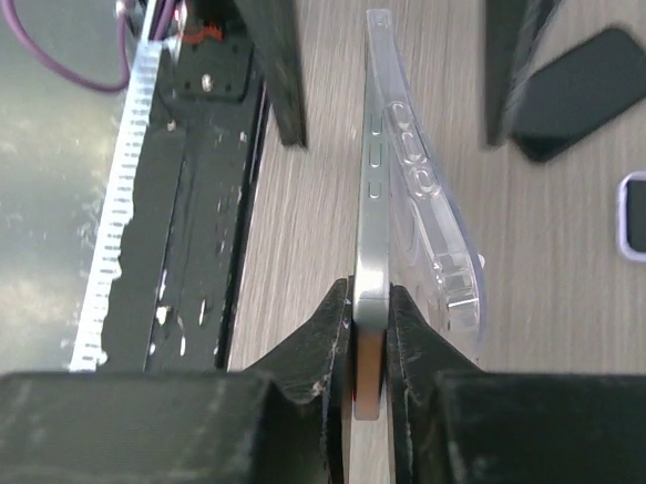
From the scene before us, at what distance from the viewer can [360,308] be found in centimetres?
10.7

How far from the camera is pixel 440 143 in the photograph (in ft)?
1.407

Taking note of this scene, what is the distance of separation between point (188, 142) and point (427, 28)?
252mm

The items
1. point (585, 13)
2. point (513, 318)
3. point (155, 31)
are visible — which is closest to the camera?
point (513, 318)

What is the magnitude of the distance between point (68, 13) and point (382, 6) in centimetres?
32.1

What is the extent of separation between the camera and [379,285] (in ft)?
0.352

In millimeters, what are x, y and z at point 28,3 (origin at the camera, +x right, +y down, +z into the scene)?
(-300, -245, 525)

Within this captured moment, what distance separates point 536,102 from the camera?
41.0 cm

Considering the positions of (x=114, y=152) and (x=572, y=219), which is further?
(x=114, y=152)

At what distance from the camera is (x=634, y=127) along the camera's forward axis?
1.315ft

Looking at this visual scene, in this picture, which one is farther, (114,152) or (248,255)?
(114,152)

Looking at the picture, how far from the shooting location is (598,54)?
0.409 metres

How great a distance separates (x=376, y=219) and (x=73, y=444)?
0.092 meters

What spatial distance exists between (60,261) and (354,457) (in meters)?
0.315

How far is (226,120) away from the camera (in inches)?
18.30

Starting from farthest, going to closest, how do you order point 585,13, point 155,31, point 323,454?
point 155,31 > point 585,13 > point 323,454

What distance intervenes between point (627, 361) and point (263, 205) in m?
0.341

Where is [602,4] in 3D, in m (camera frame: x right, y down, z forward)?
(0.268, -0.229, 0.427)

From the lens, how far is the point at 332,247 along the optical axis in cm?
42.8

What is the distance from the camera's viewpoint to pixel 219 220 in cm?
44.8

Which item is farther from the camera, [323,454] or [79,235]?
[79,235]

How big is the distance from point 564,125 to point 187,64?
35.7cm

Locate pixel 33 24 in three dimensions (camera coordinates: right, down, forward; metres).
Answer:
(-0.291, -0.221, 0.520)
